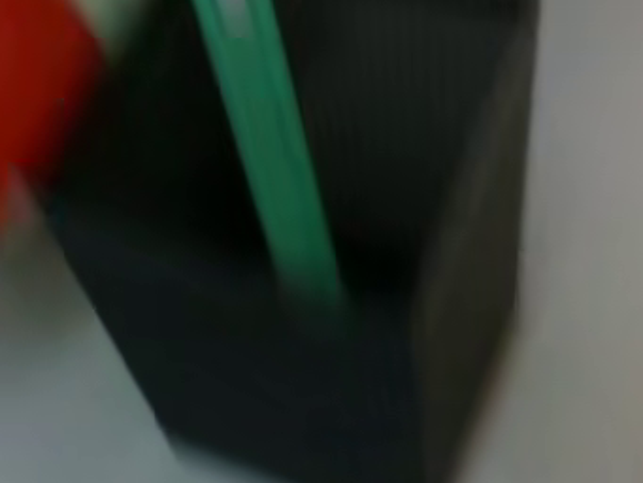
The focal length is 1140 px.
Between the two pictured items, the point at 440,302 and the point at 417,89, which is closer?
the point at 440,302

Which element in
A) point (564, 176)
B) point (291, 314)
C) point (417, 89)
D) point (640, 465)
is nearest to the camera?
point (291, 314)

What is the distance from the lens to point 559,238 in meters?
0.308

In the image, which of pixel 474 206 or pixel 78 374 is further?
pixel 78 374

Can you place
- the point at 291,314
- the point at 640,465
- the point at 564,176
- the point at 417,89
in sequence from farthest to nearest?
the point at 564,176
the point at 640,465
the point at 417,89
the point at 291,314

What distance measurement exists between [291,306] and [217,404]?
64mm

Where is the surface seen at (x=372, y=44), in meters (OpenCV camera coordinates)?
(0.010, -0.038, 0.225)

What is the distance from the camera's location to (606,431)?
10.99 inches

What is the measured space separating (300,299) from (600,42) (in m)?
0.183

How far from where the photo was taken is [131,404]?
0.299 meters

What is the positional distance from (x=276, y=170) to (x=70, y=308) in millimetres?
106

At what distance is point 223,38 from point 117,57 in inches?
0.82

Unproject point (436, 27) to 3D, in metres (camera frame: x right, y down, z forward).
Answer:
(0.021, -0.040, 0.216)

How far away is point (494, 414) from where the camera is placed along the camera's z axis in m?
0.285

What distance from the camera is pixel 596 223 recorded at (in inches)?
12.16

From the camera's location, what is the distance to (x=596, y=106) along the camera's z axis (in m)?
0.329

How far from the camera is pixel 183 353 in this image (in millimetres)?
235

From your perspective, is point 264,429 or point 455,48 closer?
point 455,48

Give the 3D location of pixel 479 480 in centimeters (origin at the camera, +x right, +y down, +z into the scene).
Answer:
(3.9, 5.8, 27.7)

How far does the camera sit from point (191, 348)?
0.756 feet

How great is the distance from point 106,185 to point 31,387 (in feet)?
0.370

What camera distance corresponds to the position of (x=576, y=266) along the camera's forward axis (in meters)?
0.303

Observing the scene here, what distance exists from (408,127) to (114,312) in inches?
2.81
